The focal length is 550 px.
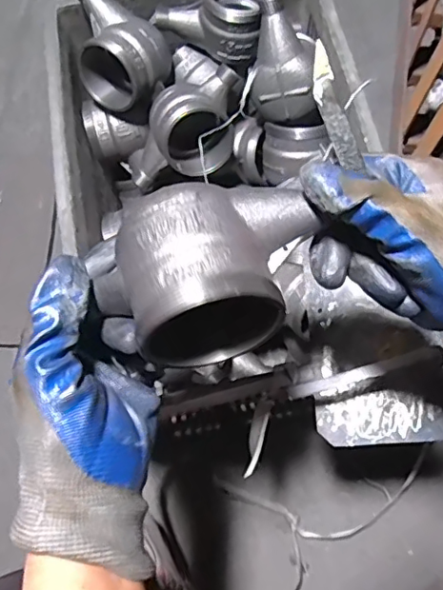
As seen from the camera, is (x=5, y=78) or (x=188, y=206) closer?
(x=188, y=206)

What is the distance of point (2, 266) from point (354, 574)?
629 millimetres

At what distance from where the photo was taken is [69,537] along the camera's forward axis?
0.832ft

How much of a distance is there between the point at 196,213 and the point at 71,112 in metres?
0.39

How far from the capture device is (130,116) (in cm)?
63.0

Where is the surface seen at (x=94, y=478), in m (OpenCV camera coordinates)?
(-0.061, 0.089, 0.268)

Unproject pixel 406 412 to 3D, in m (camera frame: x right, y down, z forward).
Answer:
(0.160, 0.102, 0.469)

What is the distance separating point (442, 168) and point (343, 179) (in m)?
0.06

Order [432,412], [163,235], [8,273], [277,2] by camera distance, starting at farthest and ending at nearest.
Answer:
1. [8,273]
2. [277,2]
3. [432,412]
4. [163,235]

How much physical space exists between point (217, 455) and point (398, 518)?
24.6 cm

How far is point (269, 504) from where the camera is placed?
2.312ft

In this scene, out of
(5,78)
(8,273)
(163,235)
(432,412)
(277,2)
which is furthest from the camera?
(5,78)

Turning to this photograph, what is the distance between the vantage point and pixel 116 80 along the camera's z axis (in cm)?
63.4

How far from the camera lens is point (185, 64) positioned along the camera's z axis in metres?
0.64

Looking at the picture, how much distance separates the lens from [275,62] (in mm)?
555

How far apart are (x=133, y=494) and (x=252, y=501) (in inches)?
18.25

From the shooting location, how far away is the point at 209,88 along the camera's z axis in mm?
578

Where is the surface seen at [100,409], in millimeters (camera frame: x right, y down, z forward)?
(-60, 57, 273)

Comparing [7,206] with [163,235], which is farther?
[7,206]

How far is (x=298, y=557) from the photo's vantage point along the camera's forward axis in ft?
2.23

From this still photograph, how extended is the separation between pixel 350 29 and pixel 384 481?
74.8 cm

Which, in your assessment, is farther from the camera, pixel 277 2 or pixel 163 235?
pixel 277 2

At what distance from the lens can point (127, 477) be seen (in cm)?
28.1
